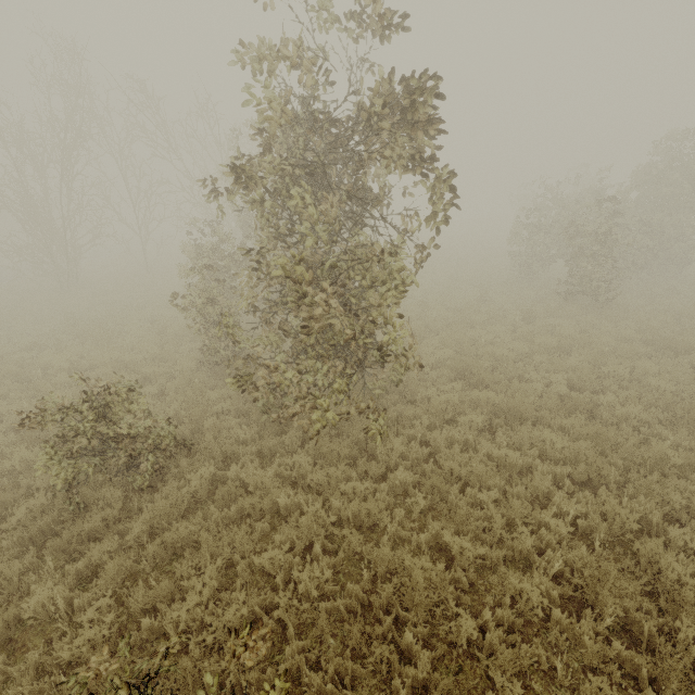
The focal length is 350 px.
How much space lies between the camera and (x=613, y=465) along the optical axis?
6734mm

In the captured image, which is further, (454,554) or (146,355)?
(146,355)

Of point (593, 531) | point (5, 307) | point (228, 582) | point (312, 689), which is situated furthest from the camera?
point (5, 307)

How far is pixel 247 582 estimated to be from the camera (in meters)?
4.96

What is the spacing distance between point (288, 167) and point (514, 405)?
6.72 meters

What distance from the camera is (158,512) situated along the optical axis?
5453 millimetres

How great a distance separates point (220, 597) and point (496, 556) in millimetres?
3856

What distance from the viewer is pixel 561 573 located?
486cm

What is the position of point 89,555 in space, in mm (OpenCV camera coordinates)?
(-3728, 3006, 5023)

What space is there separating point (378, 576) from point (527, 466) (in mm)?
3869

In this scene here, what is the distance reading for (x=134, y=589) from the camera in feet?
16.1

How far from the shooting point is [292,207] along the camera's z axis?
19.7ft

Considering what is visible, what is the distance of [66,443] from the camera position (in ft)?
18.4

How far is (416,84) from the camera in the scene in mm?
3992

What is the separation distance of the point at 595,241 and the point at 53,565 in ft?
62.1

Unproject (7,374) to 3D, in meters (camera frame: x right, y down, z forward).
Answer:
(-10.75, 0.84, 10.97)

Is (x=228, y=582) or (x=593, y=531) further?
(x=593, y=531)

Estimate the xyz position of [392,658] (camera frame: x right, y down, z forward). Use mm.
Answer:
(504, 3482, 3889)

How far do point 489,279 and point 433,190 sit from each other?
623 inches

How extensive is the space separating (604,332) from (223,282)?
42.3 ft

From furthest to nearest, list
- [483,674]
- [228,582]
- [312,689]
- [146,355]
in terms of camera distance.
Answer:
[146,355]
[228,582]
[483,674]
[312,689]

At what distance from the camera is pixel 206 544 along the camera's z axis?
5.14 meters

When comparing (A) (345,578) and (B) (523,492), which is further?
(B) (523,492)
